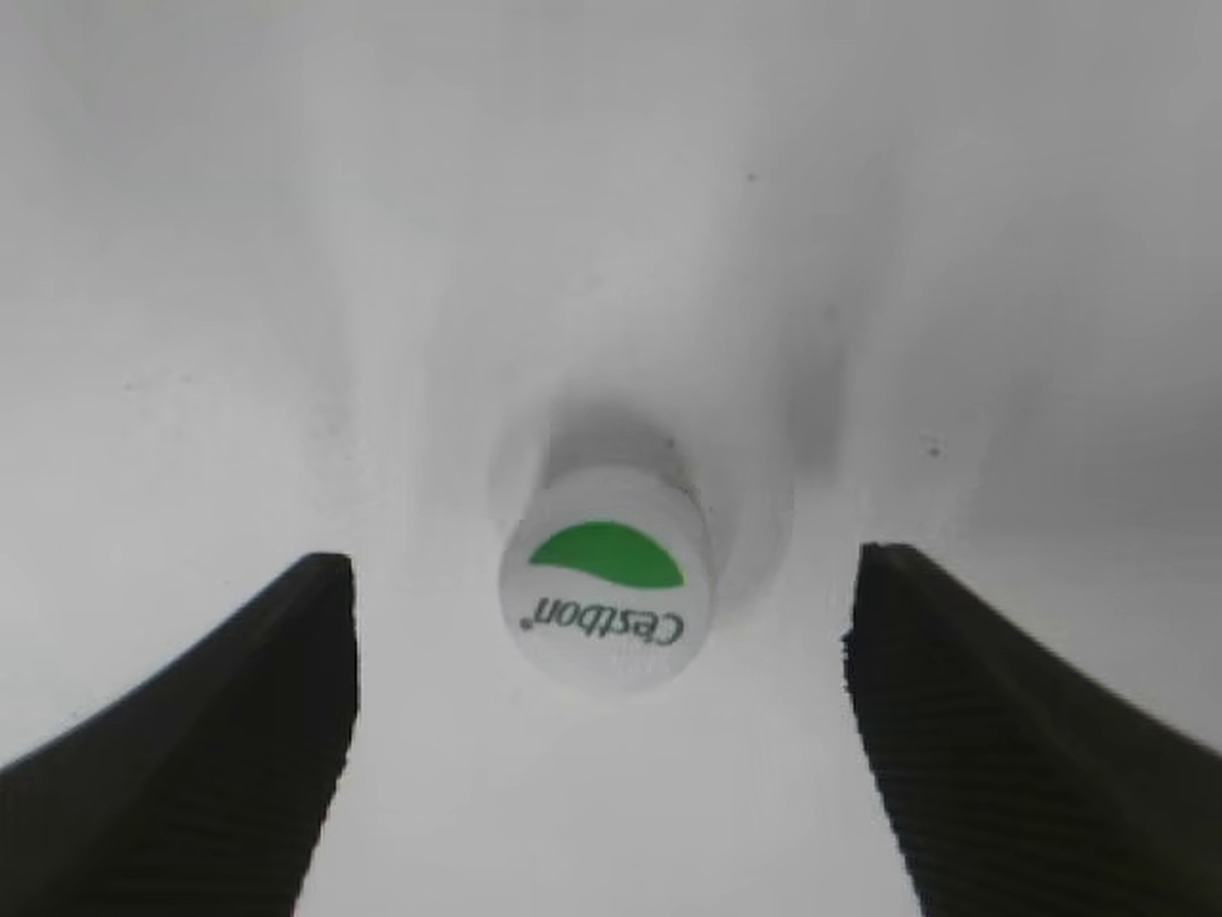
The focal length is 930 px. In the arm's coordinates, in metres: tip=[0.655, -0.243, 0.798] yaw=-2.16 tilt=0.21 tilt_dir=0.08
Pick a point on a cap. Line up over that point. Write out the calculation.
Cap: at (610, 579)
Where the gripper would land: (612, 596)
Error right in the image ≈ 0.000 m
Error up in the image ≈ 0.002 m
Image right, in the arm's axes = (cos(yaw), sin(yaw)) = (cos(-2.16), sin(-2.16)) = (-0.556, -0.831)
Image up, in the arm's axes = (-sin(yaw), cos(yaw)) = (0.831, -0.556)
Move = error right · image right + error up · image up = 0.000 · (-0.556, -0.831) + 0.002 · (0.831, -0.556) = (0.002, -0.001) m
New position = tip + move = (0.655, -0.243) + (0.002, -0.001) = (0.657, -0.244) m
Length of the move = √(0.002² + (-0.001)²) = 0.002 m
Lined up before moving (within 0.02 m)? 0.002 < 0.02, so yes
